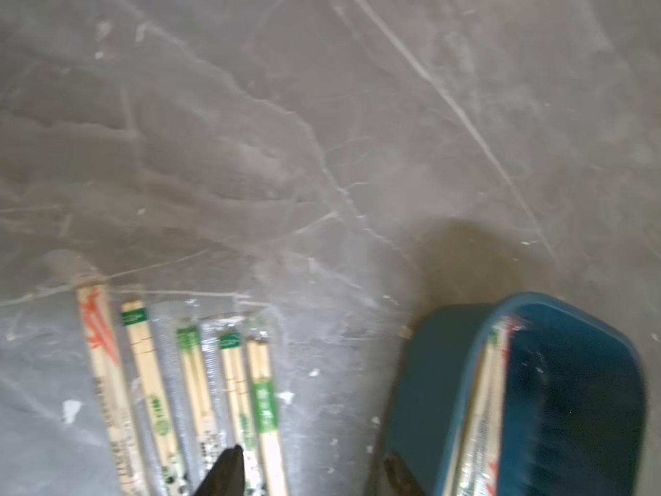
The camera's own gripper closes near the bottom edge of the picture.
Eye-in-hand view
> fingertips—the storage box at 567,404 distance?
0.251 m.
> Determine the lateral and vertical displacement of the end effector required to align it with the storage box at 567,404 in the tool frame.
Right 0.199 m and down 0.097 m.
